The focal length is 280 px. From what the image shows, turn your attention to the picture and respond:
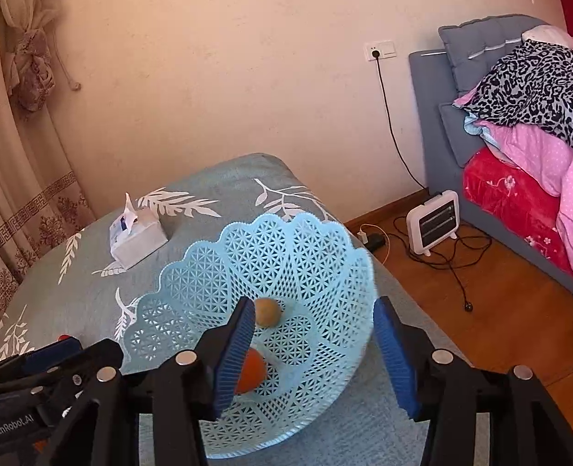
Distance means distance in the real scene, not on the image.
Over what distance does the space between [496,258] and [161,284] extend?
1.344m

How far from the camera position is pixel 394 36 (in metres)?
1.103

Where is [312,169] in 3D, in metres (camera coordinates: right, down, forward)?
(0.124, -0.307, 1.337)

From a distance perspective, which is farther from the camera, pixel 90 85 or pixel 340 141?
pixel 340 141

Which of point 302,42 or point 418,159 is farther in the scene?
point 418,159

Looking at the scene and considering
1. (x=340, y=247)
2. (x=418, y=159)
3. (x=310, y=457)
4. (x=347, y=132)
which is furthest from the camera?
(x=418, y=159)

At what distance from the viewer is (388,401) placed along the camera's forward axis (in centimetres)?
14.9

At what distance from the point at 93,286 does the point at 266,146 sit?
0.992 metres

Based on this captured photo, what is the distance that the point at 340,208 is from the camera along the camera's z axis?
4.839 ft

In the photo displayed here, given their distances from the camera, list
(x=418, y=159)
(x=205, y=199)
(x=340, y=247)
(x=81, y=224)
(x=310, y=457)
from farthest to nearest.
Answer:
(x=418, y=159) → (x=81, y=224) → (x=205, y=199) → (x=340, y=247) → (x=310, y=457)

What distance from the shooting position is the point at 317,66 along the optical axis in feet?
3.660

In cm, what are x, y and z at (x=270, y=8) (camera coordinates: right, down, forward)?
(-9.5, -96.9, 94.4)

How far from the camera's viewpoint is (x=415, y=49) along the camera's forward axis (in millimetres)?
1154

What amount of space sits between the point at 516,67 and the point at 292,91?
1.105 meters

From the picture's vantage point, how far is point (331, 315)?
212 millimetres

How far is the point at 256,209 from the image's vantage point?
1.393 feet

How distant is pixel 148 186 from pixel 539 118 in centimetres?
163.2

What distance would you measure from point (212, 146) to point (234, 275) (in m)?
1.017

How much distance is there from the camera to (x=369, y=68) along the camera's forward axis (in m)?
1.164

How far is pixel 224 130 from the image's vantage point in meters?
1.152

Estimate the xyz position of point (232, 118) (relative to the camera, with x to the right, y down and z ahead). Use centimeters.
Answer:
(-24.1, -49.2, 113.8)

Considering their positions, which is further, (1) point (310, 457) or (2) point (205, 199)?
(2) point (205, 199)

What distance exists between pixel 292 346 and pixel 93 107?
128.6cm
